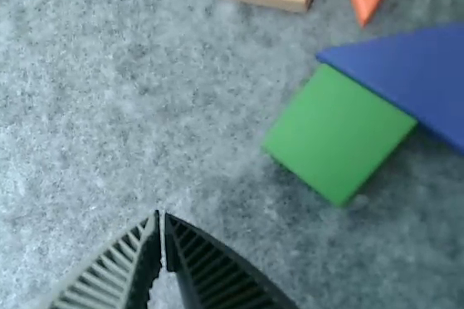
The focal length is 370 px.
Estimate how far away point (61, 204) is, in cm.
17.4
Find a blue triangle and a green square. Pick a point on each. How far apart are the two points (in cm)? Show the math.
Blue triangle: pixel (415, 69), depth ~ 11.8 cm
Green square: pixel (337, 131), depth ~ 12.5 cm
Gap in the image plane ~ 2.9 cm
Depth gap = 12.5 - 11.8 = 0.7 cm
Straight-line distance = sqrt(gap in the image plane**2 + depth gap**2) = sqrt(2.9**2 + 0.7**2) = 3.0 cm
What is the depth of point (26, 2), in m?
0.193
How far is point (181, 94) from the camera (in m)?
0.157
